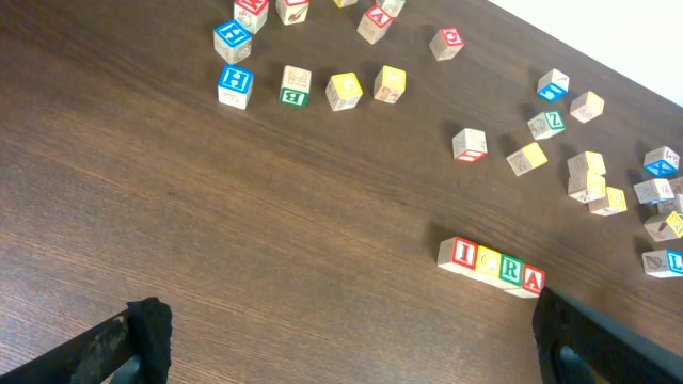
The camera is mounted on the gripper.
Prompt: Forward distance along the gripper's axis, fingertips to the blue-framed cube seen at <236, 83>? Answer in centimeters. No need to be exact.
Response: 30 centimeters

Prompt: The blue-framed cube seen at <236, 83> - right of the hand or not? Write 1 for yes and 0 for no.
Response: 0

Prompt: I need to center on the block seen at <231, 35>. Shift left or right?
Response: left

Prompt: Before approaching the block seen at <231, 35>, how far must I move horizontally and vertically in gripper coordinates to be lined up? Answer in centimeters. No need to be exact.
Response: left 12 centimeters, up 6 centimeters

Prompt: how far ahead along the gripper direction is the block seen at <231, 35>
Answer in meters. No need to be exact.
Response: 0.34 meters

